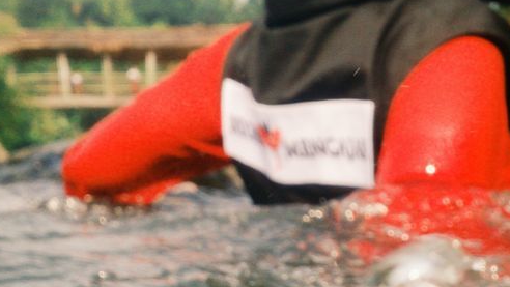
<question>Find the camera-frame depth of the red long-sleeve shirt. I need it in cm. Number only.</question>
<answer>105.2</answer>
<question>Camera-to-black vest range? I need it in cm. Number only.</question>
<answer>115.0</answer>
